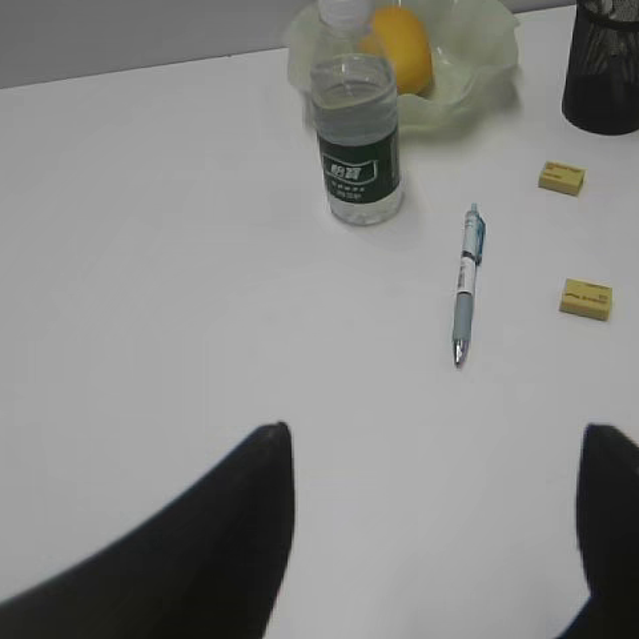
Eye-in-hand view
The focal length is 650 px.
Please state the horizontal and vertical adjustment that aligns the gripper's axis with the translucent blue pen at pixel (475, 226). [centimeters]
The gripper should go 3.8 cm to the right and 5.2 cm down.
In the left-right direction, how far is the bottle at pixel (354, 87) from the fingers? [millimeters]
Looks like 45 mm to the left.
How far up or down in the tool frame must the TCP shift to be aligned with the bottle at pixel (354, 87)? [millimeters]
For the arm to point straight at the bottle at pixel (354, 87), its up/down shift in the gripper's frame is 50 mm up.
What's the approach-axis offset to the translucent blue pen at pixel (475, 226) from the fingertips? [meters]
It's 0.376 m.
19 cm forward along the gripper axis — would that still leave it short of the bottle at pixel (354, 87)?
Yes
